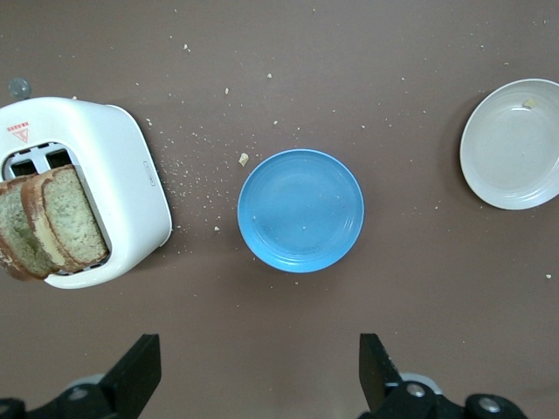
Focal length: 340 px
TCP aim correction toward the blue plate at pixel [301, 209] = 1.6 inches to the right; 1.4 inches up
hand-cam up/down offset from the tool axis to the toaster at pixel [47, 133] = 5.2 inches up
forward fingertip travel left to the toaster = 8.4 inches
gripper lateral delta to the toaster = 9.7 inches to the left
